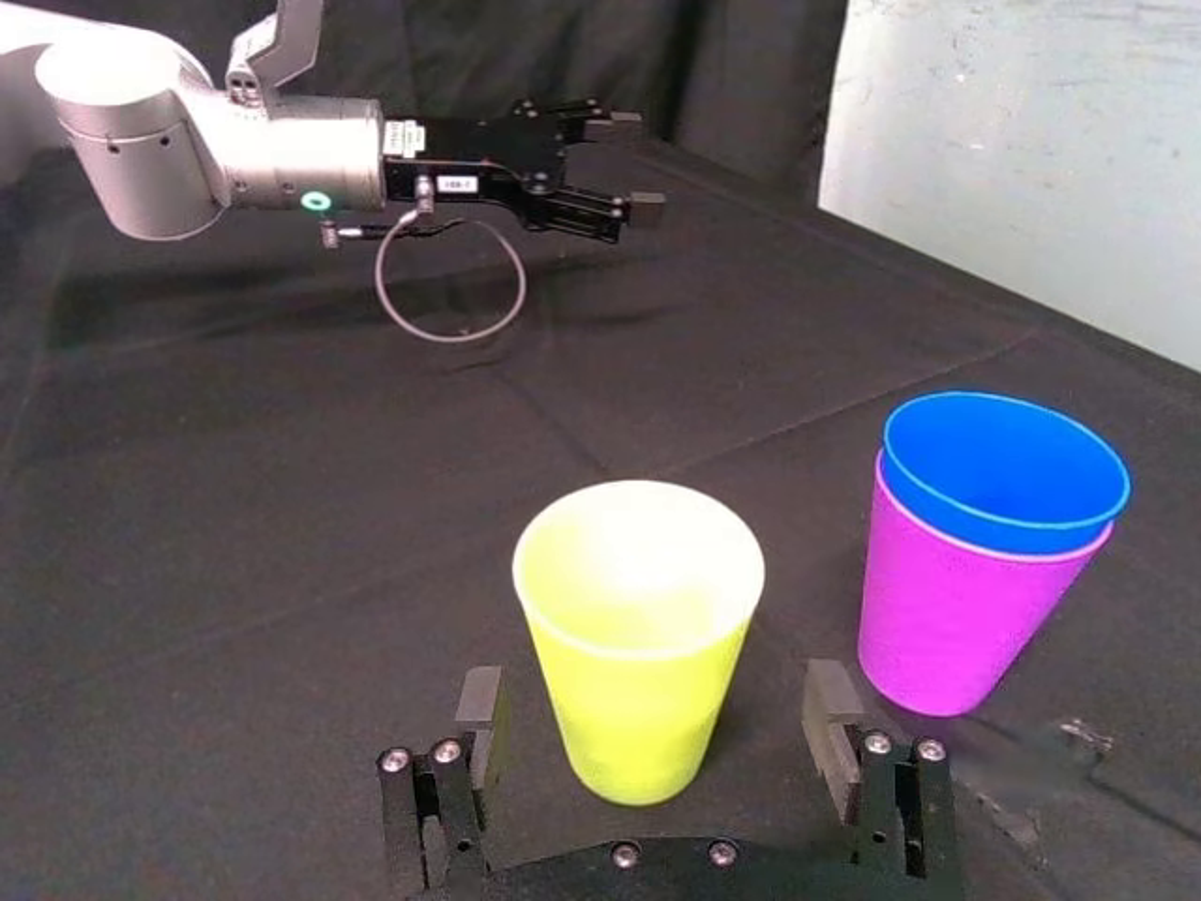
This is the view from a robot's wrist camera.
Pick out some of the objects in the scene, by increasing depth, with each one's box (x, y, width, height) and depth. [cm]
pink cup: [858, 458, 255, 259], 21.1 cm
yellow cup: [512, 481, 252, 324], 22.5 cm
blue cup: [882, 392, 250, 162], 24.0 cm

